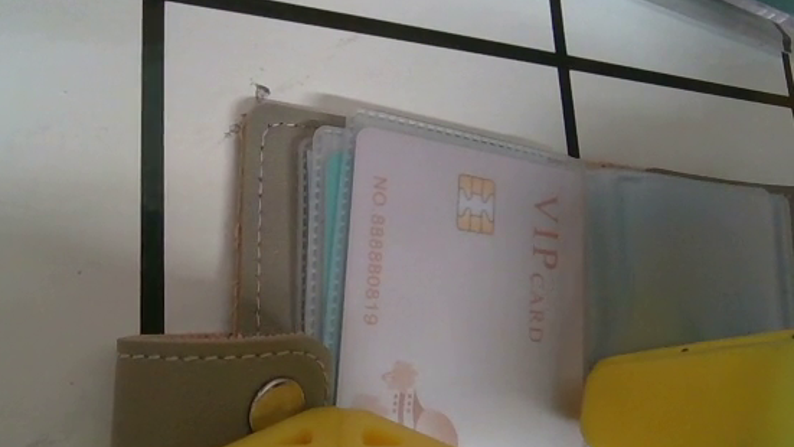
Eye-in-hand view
Q: Keeping the gripper fixed, does the pale VIP card near (448, 299) need to slide rightward to come in line with it? Return a boolean.
A: False
Q: the move from the card holder near (284, 212) to the pale VIP card near (448, 299) in camera left/right, up/down, forward/back? Measure in centimeters.
A: 3.1 centimetres to the right, then 1.6 centimetres down, then 0.2 centimetres forward.
